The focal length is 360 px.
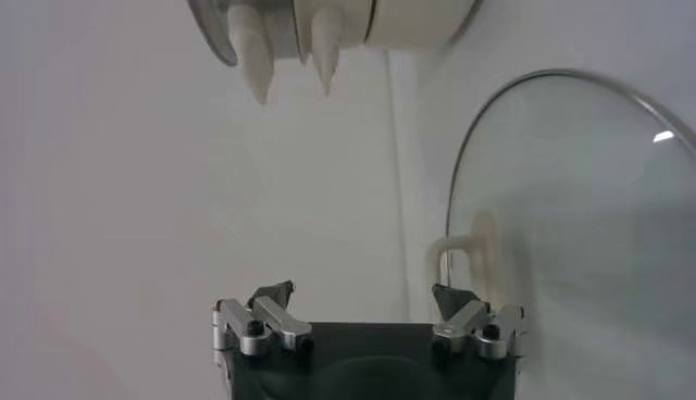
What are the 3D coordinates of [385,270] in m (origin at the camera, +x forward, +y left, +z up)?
(0.603, -0.060, -0.115)

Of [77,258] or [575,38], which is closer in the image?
[575,38]

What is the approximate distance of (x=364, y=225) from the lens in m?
0.608

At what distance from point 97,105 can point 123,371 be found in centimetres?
45.1

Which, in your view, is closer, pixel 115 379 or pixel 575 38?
pixel 575 38

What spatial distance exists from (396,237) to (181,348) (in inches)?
15.83

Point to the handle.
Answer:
[475, 250]

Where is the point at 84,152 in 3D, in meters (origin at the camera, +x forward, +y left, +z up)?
(0.610, 0.457, 0.084)

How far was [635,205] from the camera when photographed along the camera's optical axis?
16.2 cm

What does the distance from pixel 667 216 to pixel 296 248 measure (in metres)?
0.513

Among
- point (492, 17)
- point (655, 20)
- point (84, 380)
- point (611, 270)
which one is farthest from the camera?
point (84, 380)

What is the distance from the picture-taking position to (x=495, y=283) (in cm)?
28.4

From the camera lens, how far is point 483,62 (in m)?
0.281

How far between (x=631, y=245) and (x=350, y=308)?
1.570 feet

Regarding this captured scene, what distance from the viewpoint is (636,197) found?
161 mm

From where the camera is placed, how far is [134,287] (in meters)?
0.593

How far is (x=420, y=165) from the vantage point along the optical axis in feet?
1.570

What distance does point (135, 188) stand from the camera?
60.6 cm
